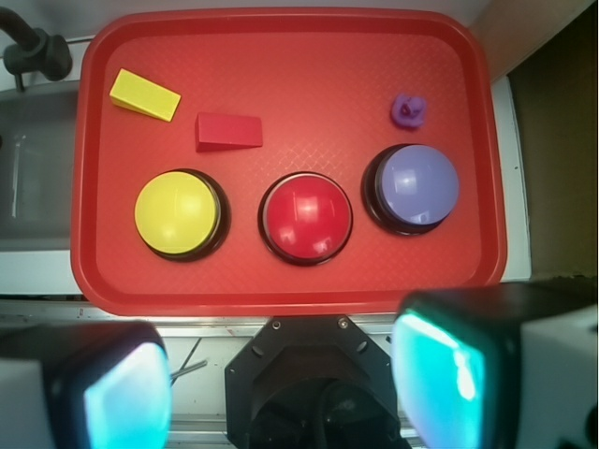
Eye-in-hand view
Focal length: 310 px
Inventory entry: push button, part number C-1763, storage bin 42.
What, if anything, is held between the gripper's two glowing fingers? Nothing
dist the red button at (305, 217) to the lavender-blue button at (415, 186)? 10.0 cm
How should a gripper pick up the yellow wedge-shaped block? Grip it across its narrow sides
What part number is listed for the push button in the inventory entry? The push button's part number is C-1763.
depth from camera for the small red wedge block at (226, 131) 28.0 cm
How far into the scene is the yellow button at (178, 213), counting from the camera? 25.6 cm
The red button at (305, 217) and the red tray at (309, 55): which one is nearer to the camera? the red button
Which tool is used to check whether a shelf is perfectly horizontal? A spirit level
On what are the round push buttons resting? A red plastic tray
